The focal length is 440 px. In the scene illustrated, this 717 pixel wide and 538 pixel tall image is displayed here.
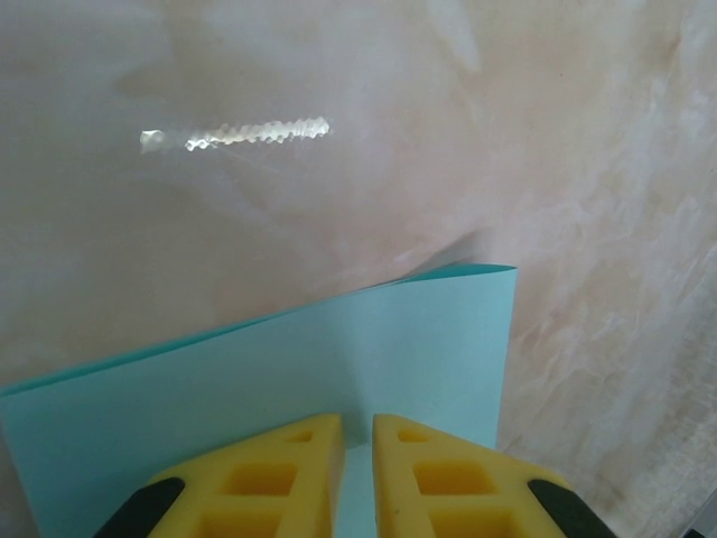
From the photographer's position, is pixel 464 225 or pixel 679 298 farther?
pixel 679 298

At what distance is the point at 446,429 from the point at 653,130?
0.362 ft

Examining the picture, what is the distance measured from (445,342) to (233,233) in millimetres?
57

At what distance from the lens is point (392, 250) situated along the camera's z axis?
0.087m

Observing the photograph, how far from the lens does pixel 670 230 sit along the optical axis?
16.4cm

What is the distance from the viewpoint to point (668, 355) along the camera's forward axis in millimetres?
208

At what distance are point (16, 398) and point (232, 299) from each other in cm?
3.1

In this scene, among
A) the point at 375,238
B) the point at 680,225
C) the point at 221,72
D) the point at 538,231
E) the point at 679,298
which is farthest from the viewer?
the point at 679,298

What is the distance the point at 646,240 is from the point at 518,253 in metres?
0.076

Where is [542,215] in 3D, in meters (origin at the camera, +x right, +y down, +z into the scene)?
(0.049, -0.015, 0.113)

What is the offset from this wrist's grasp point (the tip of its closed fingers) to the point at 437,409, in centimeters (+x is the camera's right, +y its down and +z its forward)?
(2.0, -0.1, 1.5)

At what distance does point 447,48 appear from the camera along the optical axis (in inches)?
3.15

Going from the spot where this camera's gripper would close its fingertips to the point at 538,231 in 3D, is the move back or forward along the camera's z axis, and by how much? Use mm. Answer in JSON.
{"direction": "forward", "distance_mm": 21}

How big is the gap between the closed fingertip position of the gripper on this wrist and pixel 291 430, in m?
0.018

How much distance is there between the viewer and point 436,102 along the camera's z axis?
0.082m

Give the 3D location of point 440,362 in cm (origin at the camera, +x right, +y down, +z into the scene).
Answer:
(2.1, 2.1, 10.3)

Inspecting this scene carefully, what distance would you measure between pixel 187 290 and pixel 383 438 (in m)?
0.042

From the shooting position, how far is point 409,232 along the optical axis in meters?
0.088

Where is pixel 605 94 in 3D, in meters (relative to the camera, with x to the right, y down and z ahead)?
(0.066, -0.046, 0.113)

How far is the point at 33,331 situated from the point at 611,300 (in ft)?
0.536

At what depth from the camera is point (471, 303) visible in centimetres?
10.2

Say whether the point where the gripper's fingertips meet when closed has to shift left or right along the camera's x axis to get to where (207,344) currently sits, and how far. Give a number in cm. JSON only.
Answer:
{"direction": "left", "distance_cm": 2.3}

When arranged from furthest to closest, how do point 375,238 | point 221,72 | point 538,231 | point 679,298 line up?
point 679,298
point 538,231
point 375,238
point 221,72

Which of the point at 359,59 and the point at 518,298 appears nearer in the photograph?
the point at 359,59

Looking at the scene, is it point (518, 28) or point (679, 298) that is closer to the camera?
point (518, 28)

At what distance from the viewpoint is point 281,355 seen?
0.077 m

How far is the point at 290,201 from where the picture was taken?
0.234ft
